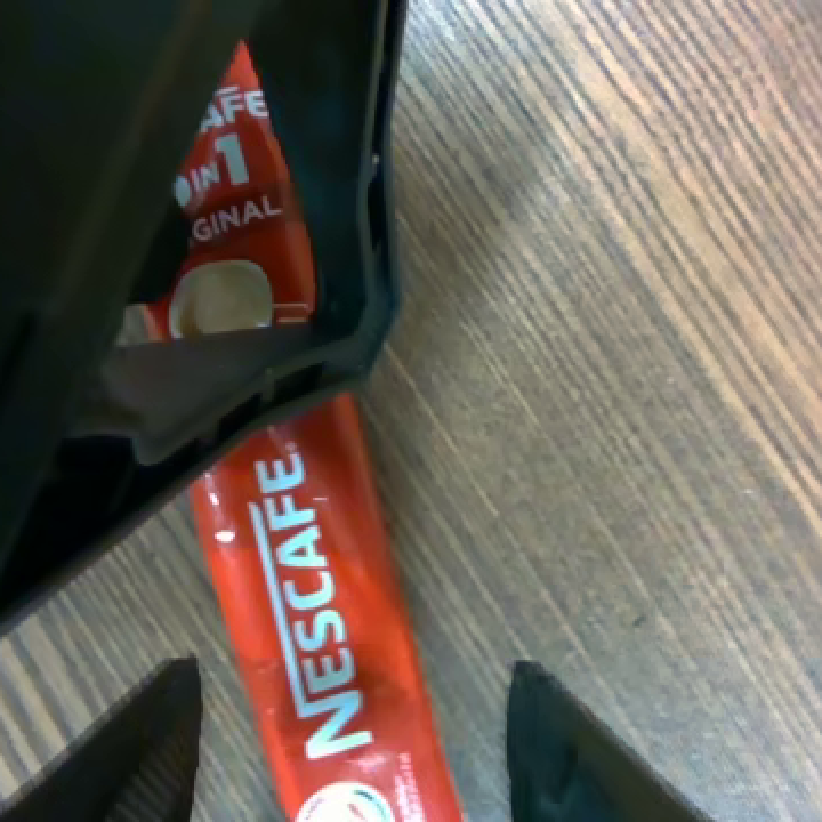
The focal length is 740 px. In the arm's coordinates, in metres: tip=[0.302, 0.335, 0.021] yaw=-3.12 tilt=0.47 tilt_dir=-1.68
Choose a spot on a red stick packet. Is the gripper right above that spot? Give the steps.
Red stick packet: at (284, 501)
Where the gripper would land: (341, 631)
Error right in the image ≈ -0.010 m
Error up in the image ≈ 0.021 m
Image right, in the arm's axes = (cos(yaw), sin(yaw)) = (cos(-3.12), sin(-3.12)) = (-1.000, -0.022)
Image up, in the arm's axes = (-sin(yaw), cos(yaw)) = (0.022, -1.000)
Move = error right · image right + error up · image up = -0.010 · (-1.000, -0.022) + 0.021 · (0.022, -1.000) = (0.010, -0.021) m
New position = tip + move = (0.302, 0.335) + (0.010, -0.021) = (0.312, 0.314) m
Distance to move = √(0.010² + (-0.021)²) = 0.023 m
Lined up (within 0.02 m)? 0.023 ≥ 0.02, so no
